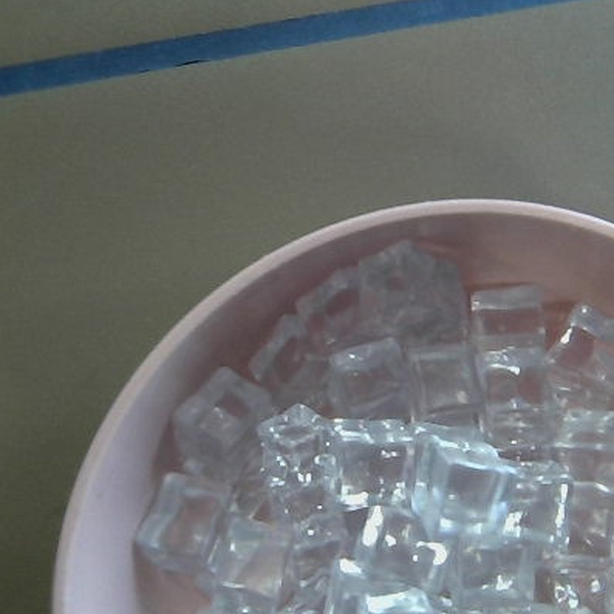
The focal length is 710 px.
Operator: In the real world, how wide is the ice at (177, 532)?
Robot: Something like 21 mm.
